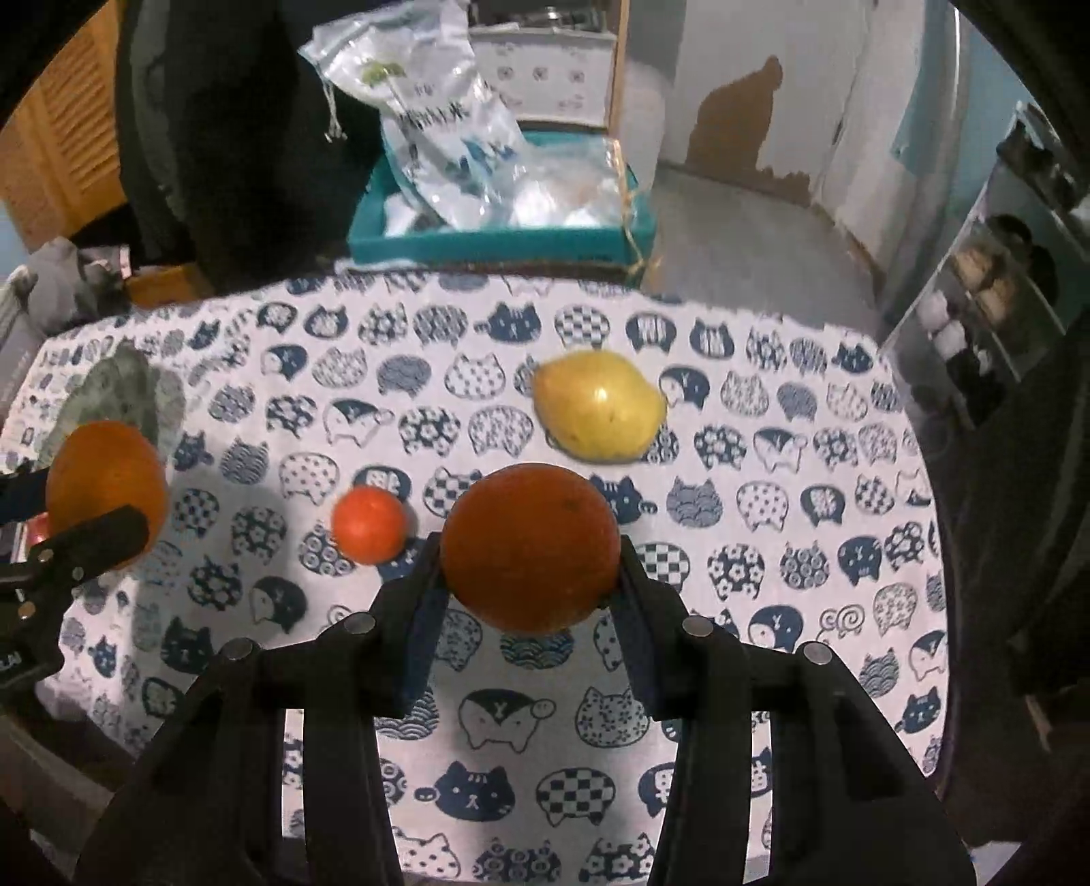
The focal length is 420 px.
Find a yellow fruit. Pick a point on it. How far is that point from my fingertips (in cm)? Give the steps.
Where the fingertips would meet: pixel (530, 557), depth ≈ 12.9 cm
Yellow fruit: pixel (603, 414), depth ≈ 22.7 cm
Forward = object depth - fingertip depth = 22.7 - 12.9 = 9.8 cm
Right of the fingertips ≈ 4.1 cm
Down from the fingertips ≈ -5.1 cm
Straight-line distance = √(forward² + right² + down²) = √(9.8² + 4.1² + (-5.1)²) = 11.8 cm
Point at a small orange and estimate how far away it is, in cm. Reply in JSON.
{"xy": [368, 518], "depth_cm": 20.6}
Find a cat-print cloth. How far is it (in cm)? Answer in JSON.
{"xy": [777, 496], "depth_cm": 25.4}
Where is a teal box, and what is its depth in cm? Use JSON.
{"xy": [444, 247], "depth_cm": 41.1}
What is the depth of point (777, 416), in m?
0.281
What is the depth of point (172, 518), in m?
0.210
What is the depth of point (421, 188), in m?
0.430
